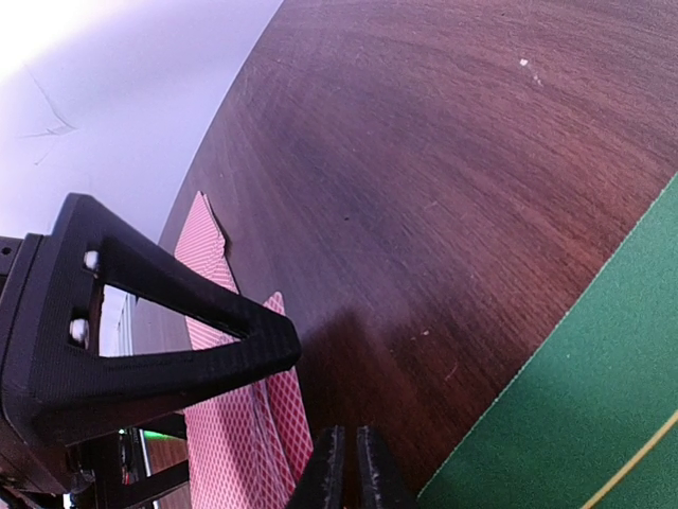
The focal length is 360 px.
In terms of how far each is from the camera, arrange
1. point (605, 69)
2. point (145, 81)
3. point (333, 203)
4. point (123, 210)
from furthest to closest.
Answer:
1. point (123, 210)
2. point (145, 81)
3. point (333, 203)
4. point (605, 69)

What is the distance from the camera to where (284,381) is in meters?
0.131

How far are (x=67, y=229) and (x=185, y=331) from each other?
7.63 inches

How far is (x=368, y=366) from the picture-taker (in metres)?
0.115

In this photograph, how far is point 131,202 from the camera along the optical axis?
15.16 inches

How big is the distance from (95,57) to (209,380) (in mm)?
368

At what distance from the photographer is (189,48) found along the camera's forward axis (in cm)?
30.1

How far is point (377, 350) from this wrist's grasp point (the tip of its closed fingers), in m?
0.033

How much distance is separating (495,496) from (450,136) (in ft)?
0.352

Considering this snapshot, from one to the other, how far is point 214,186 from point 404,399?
22.2 centimetres

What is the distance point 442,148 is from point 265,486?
0.131m

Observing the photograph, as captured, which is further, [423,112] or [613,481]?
[423,112]

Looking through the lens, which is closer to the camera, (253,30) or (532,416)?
(532,416)

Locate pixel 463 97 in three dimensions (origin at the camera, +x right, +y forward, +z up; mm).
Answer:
(40, 110, 52)

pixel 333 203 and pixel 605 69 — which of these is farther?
pixel 333 203

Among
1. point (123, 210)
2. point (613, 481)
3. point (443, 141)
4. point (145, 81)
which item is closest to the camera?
point (613, 481)

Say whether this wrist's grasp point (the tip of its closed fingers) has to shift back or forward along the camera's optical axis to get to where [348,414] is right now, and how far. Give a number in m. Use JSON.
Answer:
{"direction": "forward", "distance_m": 0.024}

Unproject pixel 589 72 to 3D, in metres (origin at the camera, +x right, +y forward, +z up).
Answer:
(0.070, 0.077, 0.051)

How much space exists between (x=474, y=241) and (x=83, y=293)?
0.329 ft

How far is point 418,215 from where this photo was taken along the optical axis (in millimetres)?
114

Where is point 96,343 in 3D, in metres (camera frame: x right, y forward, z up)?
(-0.057, 0.067, -0.021)

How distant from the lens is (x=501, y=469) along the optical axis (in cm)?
7.2

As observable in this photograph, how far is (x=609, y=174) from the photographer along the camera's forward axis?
7.1cm

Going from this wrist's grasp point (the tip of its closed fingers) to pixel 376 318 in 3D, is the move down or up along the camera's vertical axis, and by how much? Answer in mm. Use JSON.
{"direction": "up", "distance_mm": 33}

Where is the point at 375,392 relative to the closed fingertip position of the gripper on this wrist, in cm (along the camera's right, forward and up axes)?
(0.9, 1.8, 0.9)

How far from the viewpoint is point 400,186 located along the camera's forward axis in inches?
4.83

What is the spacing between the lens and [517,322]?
0.083 meters
